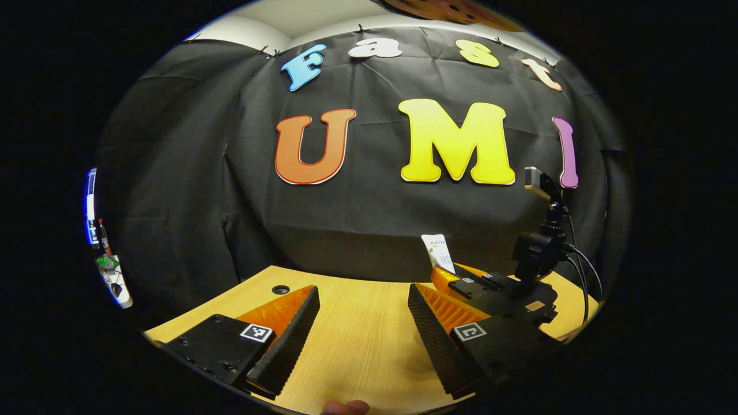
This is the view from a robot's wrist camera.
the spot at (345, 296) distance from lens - 39.4 cm
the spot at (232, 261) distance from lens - 50.3 cm
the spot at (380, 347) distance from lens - 23.0 cm
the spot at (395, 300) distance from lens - 37.9 cm
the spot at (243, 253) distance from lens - 52.0 cm
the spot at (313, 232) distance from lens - 48.3 cm
